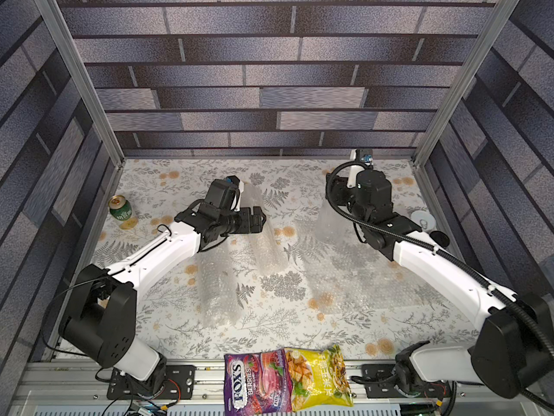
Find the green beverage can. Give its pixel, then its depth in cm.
(121, 208), 95.4 cm
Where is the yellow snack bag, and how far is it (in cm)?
(319, 378), 72.8 cm
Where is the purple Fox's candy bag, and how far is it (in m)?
(255, 383), 0.729 m
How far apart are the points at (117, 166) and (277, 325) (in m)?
0.88
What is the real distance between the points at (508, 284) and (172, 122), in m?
1.14
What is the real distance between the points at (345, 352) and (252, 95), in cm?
81.5
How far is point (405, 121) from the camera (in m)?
1.16
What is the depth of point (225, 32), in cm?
90.5
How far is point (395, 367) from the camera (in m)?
0.69
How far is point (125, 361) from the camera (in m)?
0.54
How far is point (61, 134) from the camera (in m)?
0.91
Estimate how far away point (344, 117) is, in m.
1.14
